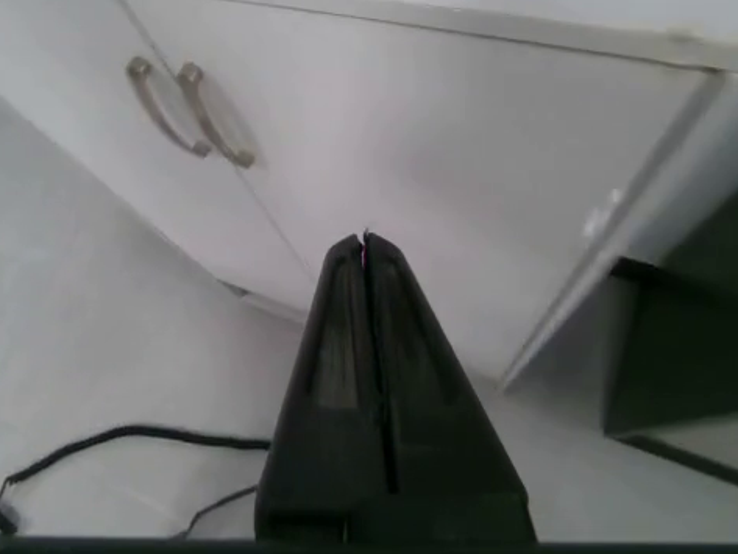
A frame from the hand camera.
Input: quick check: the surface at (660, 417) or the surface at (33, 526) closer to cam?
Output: The surface at (660, 417) sits closer.
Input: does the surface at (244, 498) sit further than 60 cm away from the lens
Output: Yes
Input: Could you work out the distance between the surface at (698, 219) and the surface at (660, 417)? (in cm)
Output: approx 33.4 cm
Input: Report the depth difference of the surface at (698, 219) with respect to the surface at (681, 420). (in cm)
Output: By about 16.1 cm.
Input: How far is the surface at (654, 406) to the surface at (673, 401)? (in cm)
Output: Somewhere around 5.1 cm.
